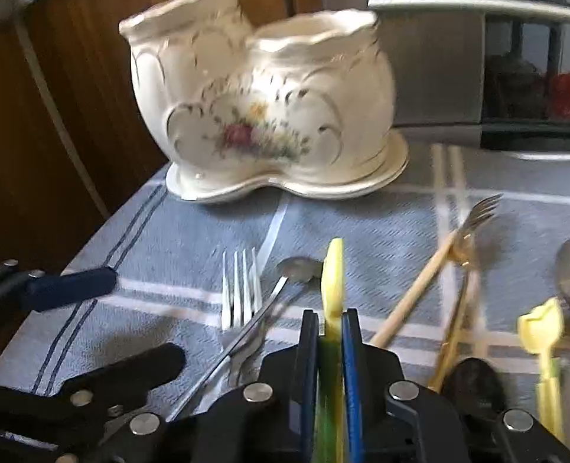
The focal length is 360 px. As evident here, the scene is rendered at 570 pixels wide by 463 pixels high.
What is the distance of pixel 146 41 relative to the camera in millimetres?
187

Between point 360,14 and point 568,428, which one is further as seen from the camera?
point 360,14

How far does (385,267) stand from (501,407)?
10.3 cm

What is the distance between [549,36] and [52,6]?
71.3 centimetres

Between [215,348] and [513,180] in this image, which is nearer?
[215,348]

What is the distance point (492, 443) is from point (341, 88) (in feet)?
0.577

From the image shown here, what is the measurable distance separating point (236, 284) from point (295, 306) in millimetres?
41

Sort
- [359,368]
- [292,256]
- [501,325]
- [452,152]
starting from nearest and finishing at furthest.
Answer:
1. [359,368]
2. [501,325]
3. [292,256]
4. [452,152]

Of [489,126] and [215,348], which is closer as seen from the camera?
[215,348]

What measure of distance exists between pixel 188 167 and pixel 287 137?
0.080 metres

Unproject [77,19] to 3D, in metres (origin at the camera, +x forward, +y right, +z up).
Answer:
(0.408, -0.319, 0.311)

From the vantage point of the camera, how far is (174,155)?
240mm

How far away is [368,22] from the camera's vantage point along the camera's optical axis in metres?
0.176

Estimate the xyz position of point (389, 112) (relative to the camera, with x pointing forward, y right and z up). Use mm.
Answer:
(212, 64, 75)

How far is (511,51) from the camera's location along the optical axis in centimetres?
36.3

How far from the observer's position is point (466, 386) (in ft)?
0.418

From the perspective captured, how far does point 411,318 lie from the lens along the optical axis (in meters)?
0.173

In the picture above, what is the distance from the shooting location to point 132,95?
1.624ft

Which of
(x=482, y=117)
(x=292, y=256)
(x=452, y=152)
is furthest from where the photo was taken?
(x=482, y=117)

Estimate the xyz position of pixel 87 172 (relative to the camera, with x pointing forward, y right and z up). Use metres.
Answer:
(0.612, -0.377, 0.110)

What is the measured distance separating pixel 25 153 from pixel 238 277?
503 millimetres

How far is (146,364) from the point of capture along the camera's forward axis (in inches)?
5.09

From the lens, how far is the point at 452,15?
353 millimetres
